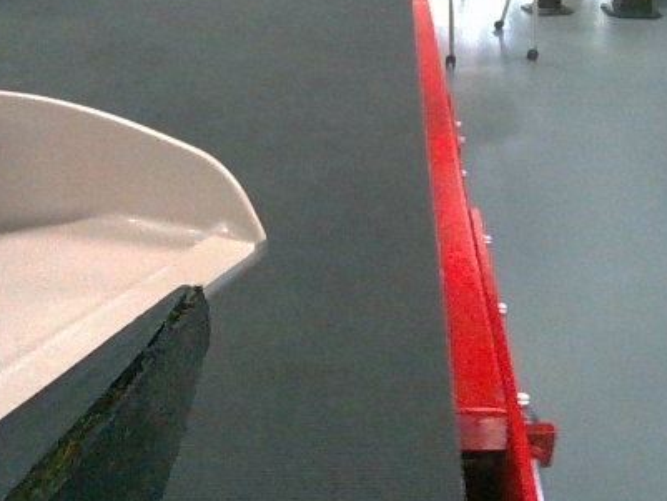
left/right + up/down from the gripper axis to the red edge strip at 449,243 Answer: 0.6 centimetres right; 24.6 centimetres down
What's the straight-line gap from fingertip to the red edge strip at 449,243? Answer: 43.3 centimetres
